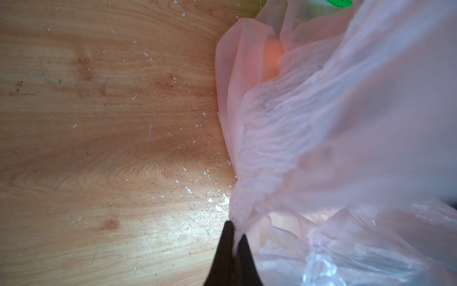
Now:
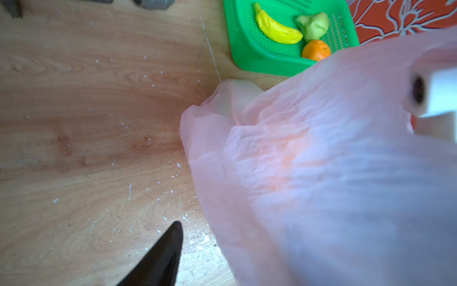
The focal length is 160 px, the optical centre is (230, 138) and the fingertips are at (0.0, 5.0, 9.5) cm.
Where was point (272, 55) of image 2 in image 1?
out of view
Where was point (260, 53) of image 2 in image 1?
out of view
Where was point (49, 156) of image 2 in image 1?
[69, 77]
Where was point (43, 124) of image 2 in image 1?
[63, 41]
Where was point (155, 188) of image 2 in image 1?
[177, 134]
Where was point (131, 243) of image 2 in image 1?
[147, 187]
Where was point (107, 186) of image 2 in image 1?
[127, 122]
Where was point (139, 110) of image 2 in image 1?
[165, 42]
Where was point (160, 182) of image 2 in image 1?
[182, 128]
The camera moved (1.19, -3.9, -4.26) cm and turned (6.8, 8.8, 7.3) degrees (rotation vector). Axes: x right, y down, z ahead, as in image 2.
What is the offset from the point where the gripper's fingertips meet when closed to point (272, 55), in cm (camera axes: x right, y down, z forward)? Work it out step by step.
Same point in image 1: out of view, so can't triangulate
Depth ≈ 26.5 cm
Right of the camera ≈ 6.8 cm
Down from the camera ≈ -12.8 cm
From the fingertips = (right, down, depth) − fingertips = (6.8, -12.8, 26.5) − (0.0, 5.0, 9.5) = (6.8, -17.8, 17.0) cm
Between the fingers? no
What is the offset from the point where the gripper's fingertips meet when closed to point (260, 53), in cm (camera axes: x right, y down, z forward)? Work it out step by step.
Same point in image 1: out of view, so can't triangulate
Depth ≈ 26.1 cm
Right of the camera ≈ 4.8 cm
Down from the camera ≈ -13.0 cm
From the fingertips = (right, down, depth) − fingertips = (4.8, -13.0, 26.1) − (0.0, 5.0, 9.5) = (4.8, -18.0, 16.6) cm
Between the fingers? no
